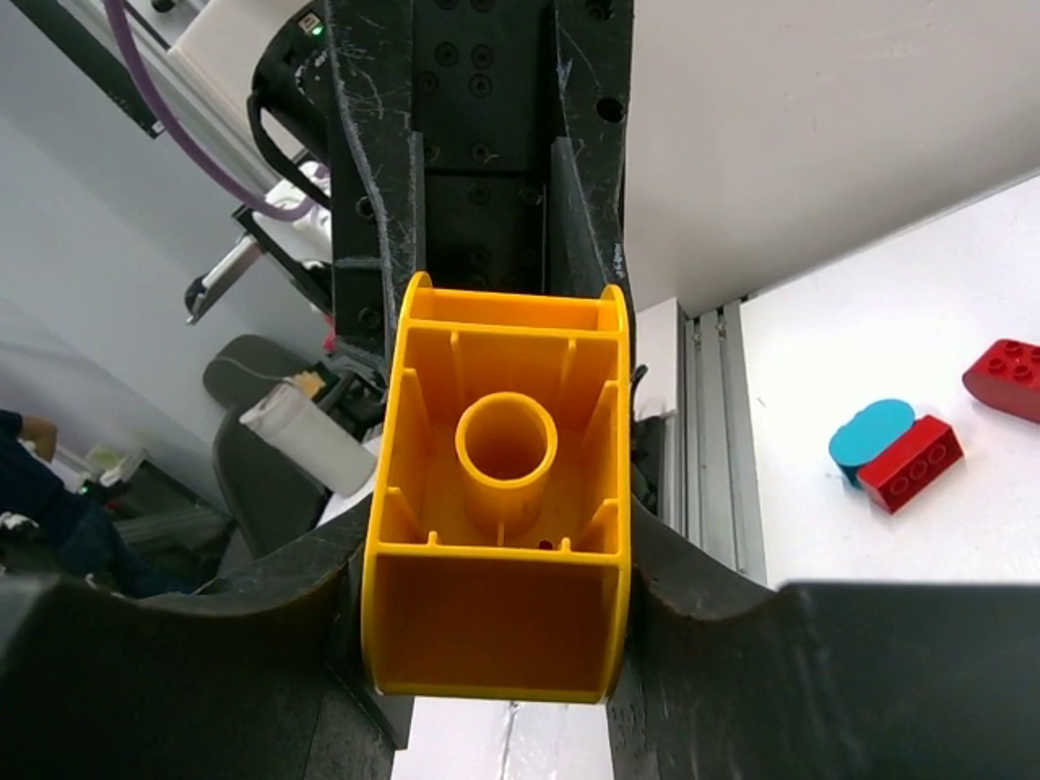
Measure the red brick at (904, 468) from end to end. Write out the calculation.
Real size ≈ 6.6 cm
Edges: (871, 496), (951, 429)
Size in pixels = √((951 - 871)² + (496 - 429)²) = 104 px
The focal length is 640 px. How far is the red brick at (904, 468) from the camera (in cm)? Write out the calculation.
Depth = focal length × real size / size in pixels = 640 × 6.6 / 104 = 40.6 cm
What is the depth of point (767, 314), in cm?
64.9
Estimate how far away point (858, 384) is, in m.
0.52
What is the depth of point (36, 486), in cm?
178.8
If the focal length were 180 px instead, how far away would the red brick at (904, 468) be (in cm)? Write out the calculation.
Depth = focal length × real size / size in pixels = 180 × 6.6 / 104 = 11.4 cm
